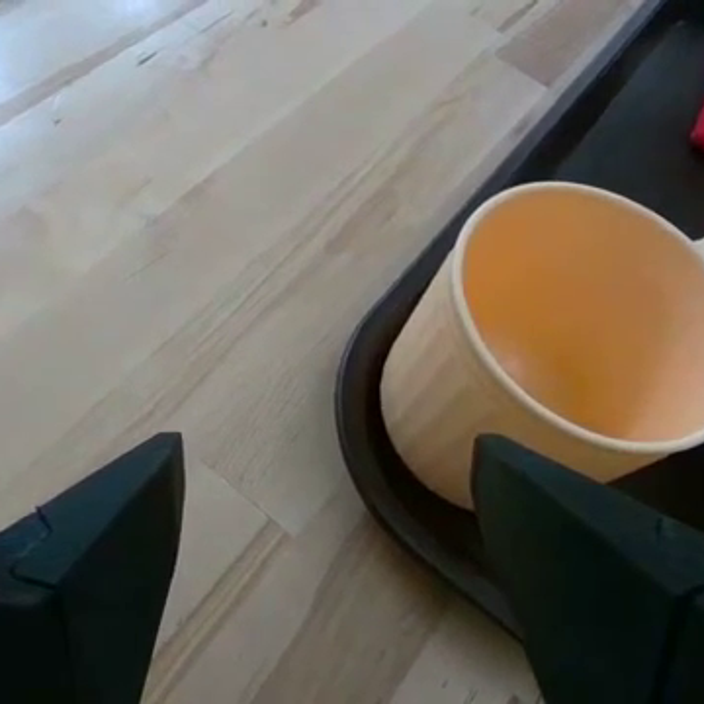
<question>If the gripper slid straight sideways into the cup near column 570, row 351, which side of the cup near column 570, row 351, as the camera sees it, would not take the hit, left or right?</question>
<answer>right</answer>
<question>When the gripper slides sideways to push the cup near column 570, row 351, which side of the gripper leads, right or left, from the camera's view?</question>
<answer>right</answer>
